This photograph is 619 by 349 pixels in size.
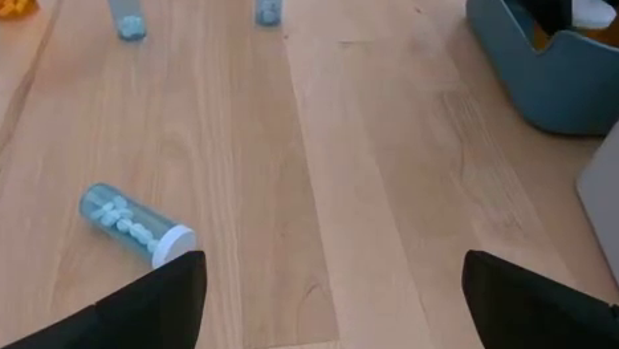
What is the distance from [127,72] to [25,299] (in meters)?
0.179

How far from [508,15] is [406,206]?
6.85 inches

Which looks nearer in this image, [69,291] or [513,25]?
[69,291]

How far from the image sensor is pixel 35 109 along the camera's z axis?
0.283 metres

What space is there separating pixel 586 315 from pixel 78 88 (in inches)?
12.70

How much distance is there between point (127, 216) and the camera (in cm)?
21.8

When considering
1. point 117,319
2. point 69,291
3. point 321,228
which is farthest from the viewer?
point 321,228

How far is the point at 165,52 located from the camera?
337 millimetres

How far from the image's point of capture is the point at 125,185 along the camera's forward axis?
0.252 m

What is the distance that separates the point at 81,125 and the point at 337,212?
17.7 centimetres

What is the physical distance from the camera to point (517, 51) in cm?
31.9

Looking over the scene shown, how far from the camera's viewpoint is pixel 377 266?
23.8 centimetres

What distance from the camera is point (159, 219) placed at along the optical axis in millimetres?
216

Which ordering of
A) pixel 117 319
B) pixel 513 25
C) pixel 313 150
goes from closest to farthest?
pixel 117 319, pixel 313 150, pixel 513 25

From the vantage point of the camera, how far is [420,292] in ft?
0.757

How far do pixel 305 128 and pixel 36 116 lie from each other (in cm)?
18.1

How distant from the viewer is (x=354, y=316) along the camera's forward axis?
217 mm

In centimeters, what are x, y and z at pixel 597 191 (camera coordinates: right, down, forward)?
(17.5, 1.1, 26.6)

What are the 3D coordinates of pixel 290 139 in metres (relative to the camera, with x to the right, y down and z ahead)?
(-0.013, -0.023, 0.292)

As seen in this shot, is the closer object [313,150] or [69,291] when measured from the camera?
[69,291]

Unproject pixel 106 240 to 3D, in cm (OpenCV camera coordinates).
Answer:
(-11.1, 3.6, 22.8)

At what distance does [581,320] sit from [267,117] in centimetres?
25.3

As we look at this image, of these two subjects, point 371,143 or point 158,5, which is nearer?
point 371,143
